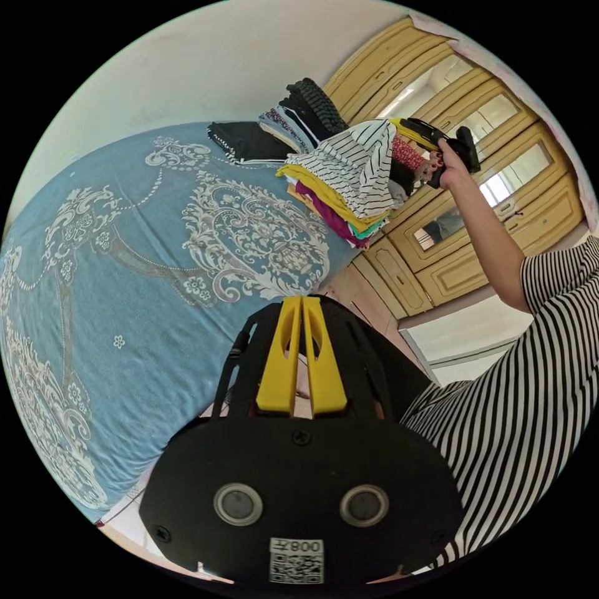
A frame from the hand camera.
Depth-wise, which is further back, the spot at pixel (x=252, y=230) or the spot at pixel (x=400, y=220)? the spot at pixel (x=400, y=220)
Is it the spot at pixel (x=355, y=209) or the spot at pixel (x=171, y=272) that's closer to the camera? the spot at pixel (x=171, y=272)
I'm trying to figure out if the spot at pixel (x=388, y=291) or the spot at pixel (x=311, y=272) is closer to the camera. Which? the spot at pixel (x=311, y=272)
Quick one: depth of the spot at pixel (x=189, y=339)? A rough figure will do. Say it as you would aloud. twenty-eight centimetres
